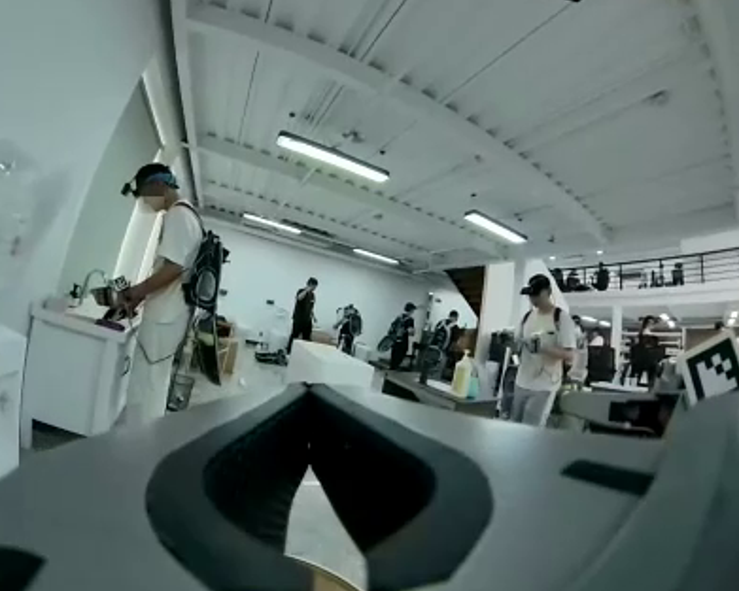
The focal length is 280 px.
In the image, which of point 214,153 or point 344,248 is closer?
point 214,153

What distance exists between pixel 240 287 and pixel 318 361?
216.7 cm

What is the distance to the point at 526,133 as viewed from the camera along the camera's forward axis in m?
2.23

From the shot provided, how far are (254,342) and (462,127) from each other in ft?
15.00

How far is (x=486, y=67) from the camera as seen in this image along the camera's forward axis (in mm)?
1616

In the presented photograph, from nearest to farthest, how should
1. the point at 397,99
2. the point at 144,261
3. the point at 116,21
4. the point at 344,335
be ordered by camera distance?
1. the point at 116,21
2. the point at 397,99
3. the point at 144,261
4. the point at 344,335

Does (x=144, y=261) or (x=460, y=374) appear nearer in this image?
(x=460, y=374)

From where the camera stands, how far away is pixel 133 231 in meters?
2.40

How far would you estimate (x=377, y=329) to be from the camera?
5434 millimetres

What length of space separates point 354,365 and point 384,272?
2.23 meters

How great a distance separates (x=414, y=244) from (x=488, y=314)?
6.170ft

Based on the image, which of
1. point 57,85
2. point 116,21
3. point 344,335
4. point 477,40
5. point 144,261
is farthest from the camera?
point 344,335

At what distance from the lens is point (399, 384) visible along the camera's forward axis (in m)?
2.33

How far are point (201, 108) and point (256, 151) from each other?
3.060 ft

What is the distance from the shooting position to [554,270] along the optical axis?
5.04m

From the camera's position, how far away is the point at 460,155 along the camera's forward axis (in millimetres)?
2773

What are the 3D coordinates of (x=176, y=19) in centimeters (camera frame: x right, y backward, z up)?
(-118.0, -102.7, 178.6)

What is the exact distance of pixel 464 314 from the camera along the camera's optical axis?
220.64 inches

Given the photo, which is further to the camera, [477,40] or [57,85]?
[477,40]

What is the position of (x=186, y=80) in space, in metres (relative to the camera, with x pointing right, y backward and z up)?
(-1.490, -1.629, 1.802)

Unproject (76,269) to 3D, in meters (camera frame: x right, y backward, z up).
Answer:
(-2.049, -1.367, 0.091)

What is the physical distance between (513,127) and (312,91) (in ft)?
5.96

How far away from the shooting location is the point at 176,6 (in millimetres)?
931
